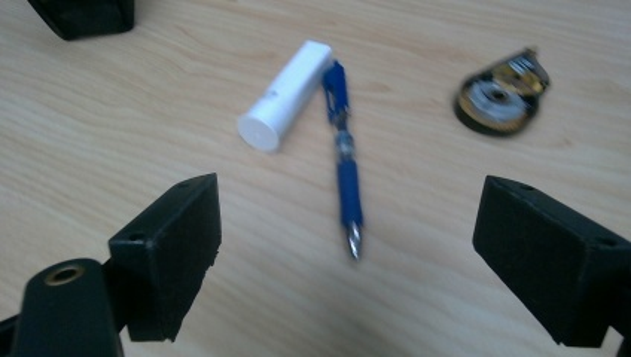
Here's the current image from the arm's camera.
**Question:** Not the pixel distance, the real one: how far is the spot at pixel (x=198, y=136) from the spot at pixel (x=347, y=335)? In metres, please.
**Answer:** approximately 0.144 m

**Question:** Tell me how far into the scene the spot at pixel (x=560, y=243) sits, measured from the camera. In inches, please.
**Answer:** approximately 2.7 in

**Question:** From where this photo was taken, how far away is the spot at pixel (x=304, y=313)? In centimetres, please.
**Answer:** approximately 14.3 cm

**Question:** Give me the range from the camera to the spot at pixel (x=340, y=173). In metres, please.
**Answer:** approximately 0.179 m

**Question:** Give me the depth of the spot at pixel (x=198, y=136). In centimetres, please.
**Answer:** approximately 20.3 cm

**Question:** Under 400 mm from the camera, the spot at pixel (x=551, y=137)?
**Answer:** yes

